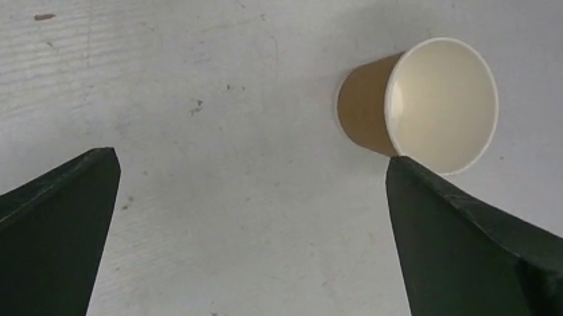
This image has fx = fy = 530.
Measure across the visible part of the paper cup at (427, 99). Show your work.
Actual span ≈ 10.6 cm
Edge pixels: (350, 73), (496, 123)
Span in the image = √((496 − 350)² + (123 − 73)²) = 154 px
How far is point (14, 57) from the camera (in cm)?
32.3
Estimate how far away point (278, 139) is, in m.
0.390
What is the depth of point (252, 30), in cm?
38.2
